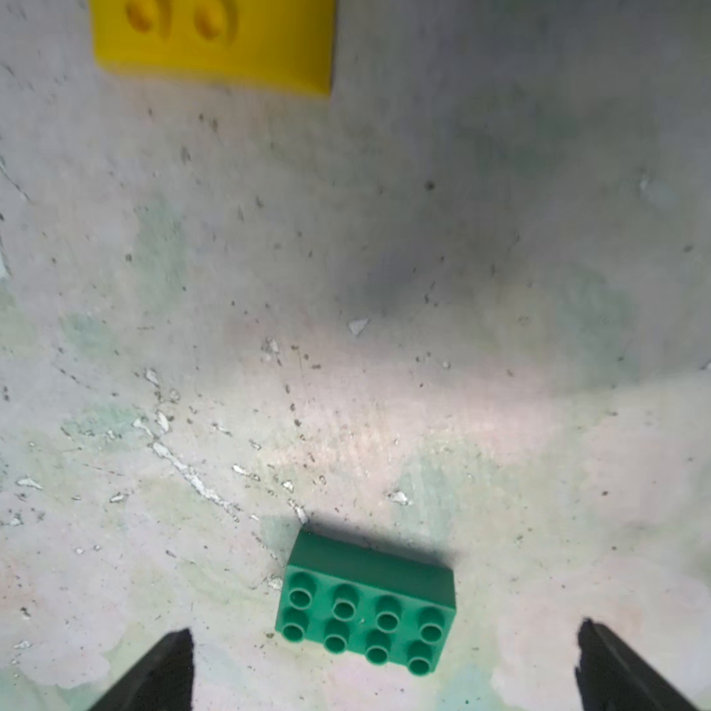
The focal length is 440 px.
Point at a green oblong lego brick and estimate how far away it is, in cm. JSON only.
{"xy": [367, 611], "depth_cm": 16.4}
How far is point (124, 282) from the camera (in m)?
0.149
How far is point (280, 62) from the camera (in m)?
0.108
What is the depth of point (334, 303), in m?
0.145
